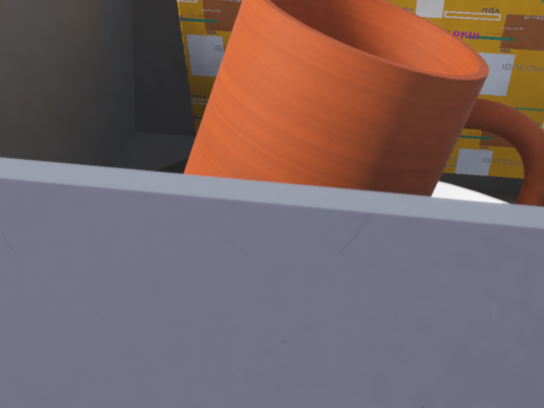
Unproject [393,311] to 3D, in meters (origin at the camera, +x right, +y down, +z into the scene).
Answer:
(0.027, 0.023, 0.216)

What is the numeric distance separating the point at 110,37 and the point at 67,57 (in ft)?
0.256

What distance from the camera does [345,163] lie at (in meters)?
0.282

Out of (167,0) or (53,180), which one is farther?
(167,0)

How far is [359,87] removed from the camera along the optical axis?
0.272m

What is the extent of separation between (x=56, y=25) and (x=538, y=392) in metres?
0.315

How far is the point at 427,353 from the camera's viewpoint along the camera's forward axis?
22.0 cm

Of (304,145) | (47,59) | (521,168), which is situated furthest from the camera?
(521,168)

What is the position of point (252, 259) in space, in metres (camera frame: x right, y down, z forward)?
(-0.004, 0.012, 0.214)

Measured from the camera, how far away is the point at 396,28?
0.338 metres

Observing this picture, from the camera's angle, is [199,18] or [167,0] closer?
[199,18]

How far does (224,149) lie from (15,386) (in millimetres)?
96

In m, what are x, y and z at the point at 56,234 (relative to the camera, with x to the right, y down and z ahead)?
(-0.047, 0.007, 0.217)

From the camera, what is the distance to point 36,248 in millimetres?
220

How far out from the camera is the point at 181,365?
230mm

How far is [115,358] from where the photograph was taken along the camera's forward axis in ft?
0.759

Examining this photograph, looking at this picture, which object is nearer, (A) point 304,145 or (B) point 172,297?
(B) point 172,297

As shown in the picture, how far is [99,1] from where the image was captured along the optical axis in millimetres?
528

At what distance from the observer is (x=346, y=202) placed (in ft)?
0.685

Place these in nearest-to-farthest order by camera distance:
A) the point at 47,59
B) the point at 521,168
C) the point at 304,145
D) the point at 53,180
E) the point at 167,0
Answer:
the point at 53,180
the point at 304,145
the point at 47,59
the point at 521,168
the point at 167,0

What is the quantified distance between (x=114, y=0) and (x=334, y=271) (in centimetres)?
38.3

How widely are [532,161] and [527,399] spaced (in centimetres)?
10.8
